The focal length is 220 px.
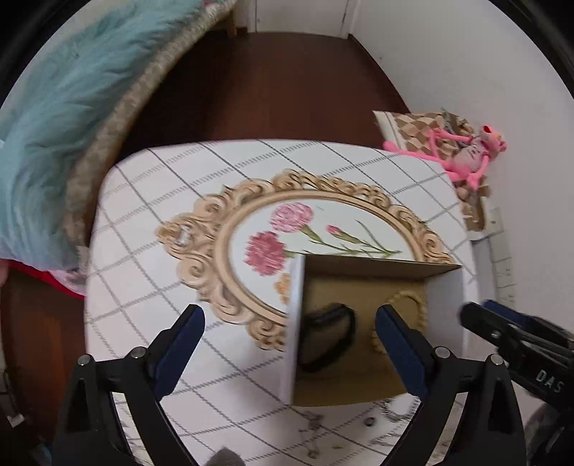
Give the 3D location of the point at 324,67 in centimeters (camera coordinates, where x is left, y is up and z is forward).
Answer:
(-24.1, 116.4, 109.5)

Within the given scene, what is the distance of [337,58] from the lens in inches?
45.84

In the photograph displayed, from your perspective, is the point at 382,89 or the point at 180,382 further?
the point at 382,89

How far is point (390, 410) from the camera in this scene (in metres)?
0.189

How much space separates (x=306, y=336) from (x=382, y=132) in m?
0.723

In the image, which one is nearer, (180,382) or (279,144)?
(180,382)

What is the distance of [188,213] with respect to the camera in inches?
9.69

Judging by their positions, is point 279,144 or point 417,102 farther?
point 417,102

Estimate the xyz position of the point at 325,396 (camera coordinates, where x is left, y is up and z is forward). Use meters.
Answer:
(-0.031, -0.127, 0.149)

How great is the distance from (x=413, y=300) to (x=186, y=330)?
0.806 feet

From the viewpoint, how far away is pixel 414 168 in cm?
29.7

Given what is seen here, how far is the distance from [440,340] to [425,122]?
0.774 meters

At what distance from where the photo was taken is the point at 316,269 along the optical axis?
0.210 metres

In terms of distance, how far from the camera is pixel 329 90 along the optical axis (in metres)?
0.999

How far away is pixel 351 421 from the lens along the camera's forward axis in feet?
0.605

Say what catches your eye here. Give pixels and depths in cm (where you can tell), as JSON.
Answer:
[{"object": "table", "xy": [151, 222], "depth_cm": 23.9}, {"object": "teal blanket", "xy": [54, 118]}, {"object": "wooden bead bracelet", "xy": [407, 299]}, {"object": "open cardboard box", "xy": [443, 298], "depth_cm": 19.9}, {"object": "black watch", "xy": [328, 335], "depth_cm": 21.5}]

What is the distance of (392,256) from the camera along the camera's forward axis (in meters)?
0.249

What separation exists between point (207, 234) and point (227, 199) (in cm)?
5.0
